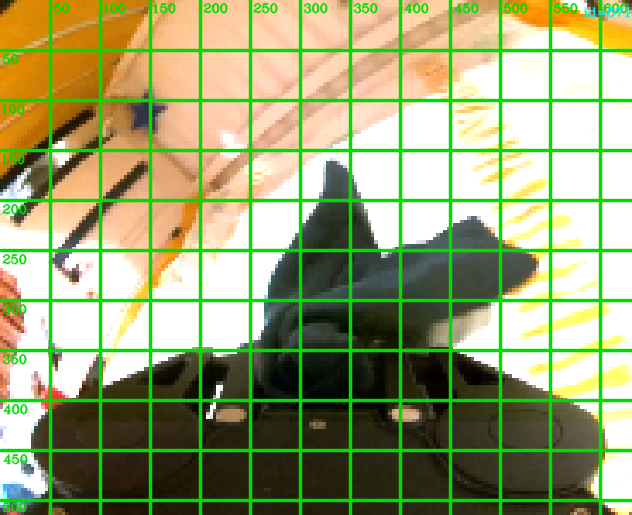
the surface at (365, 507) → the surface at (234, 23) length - 131 centimetres
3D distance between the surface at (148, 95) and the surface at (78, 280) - 93 centimetres
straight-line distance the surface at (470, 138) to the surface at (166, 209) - 133 centimetres
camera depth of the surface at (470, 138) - 42 centimetres
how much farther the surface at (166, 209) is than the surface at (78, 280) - 41 centimetres
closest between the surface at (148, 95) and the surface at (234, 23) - The surface at (234, 23)
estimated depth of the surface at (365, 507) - 3 centimetres
